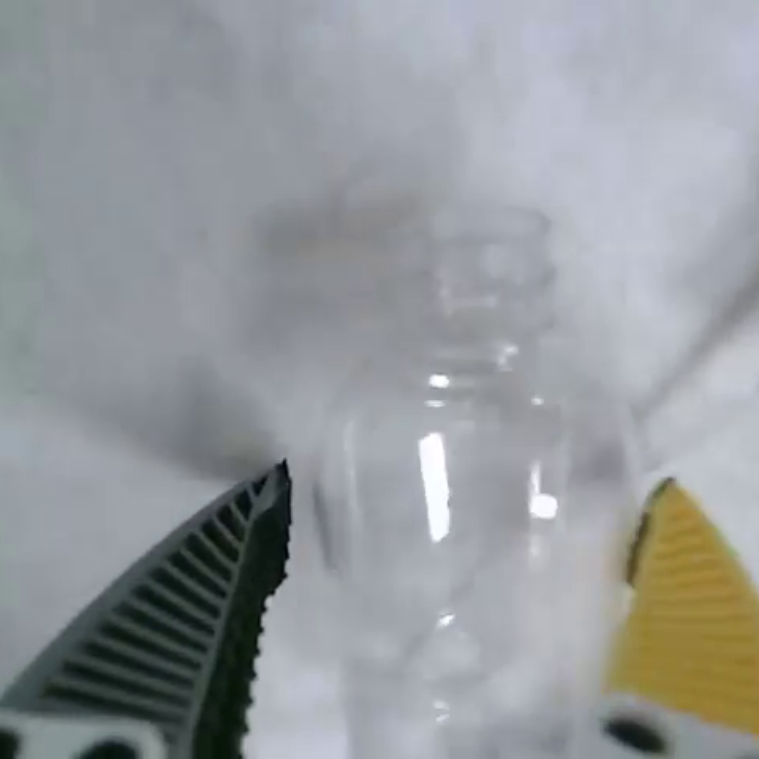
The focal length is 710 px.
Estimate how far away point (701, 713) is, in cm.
7.7
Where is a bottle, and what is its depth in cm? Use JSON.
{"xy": [476, 489], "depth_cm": 12.5}
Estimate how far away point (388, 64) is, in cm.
9.5
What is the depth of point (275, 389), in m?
0.12
